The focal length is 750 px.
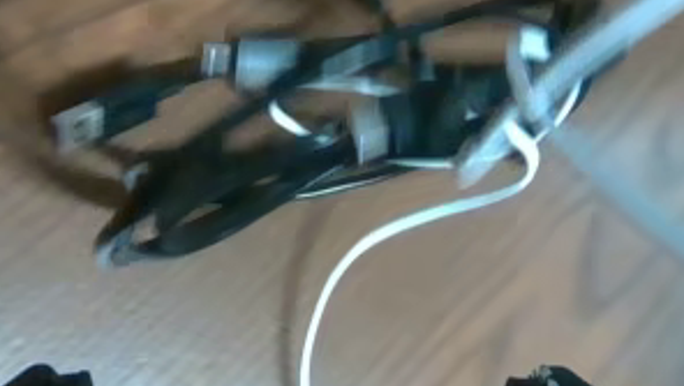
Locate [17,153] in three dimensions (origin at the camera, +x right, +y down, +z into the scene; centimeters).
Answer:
(-9.2, -1.1, 20.6)

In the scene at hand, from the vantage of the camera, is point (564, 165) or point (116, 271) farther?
point (564, 165)

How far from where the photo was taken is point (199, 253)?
0.242m

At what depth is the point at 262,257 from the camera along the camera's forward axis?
257 mm

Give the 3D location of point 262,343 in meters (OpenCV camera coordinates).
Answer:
(-0.027, 0.050, 0.257)

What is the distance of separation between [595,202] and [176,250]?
221mm

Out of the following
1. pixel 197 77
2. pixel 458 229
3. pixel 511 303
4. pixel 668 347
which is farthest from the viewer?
pixel 668 347

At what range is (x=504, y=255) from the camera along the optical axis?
1.088 ft

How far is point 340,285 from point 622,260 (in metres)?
0.178

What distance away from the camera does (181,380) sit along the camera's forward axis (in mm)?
239

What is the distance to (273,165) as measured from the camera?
24.6 cm

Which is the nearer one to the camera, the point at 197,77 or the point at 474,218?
the point at 197,77

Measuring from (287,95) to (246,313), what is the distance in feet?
0.245

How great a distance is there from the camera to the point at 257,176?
0.803 feet

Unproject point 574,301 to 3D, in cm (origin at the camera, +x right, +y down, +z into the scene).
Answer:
(10.8, 5.0, 36.1)

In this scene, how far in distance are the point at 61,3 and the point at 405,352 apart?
17.9 cm

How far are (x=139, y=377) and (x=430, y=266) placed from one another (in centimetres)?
12.6

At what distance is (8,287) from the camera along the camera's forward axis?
206mm

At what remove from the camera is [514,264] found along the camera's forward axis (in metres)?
0.336

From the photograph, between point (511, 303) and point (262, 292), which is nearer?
point (262, 292)

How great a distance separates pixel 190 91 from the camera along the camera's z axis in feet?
0.784

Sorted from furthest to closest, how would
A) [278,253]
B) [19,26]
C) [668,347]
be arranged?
1. [668,347]
2. [278,253]
3. [19,26]

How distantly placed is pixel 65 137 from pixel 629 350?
299 mm
